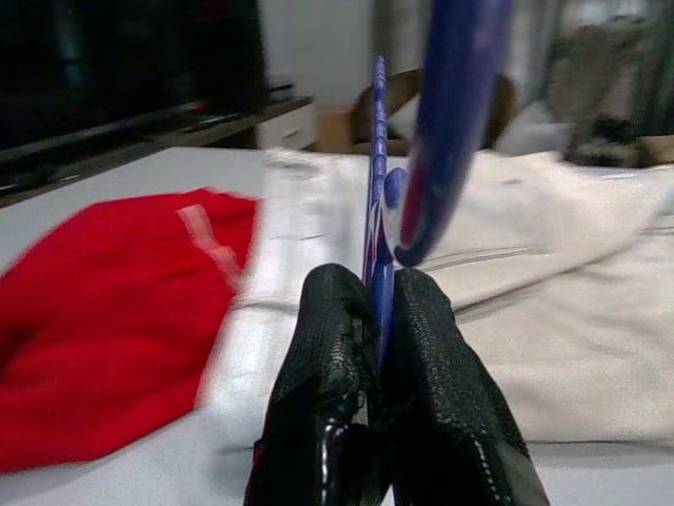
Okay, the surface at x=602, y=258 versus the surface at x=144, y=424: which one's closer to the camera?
The surface at x=144, y=424.
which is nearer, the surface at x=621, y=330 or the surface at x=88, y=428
The surface at x=88, y=428.
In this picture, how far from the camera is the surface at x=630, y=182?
48.0 centimetres.
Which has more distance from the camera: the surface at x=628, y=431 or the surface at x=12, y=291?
The surface at x=12, y=291.
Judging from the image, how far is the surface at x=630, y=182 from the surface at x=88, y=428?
55.5 centimetres.
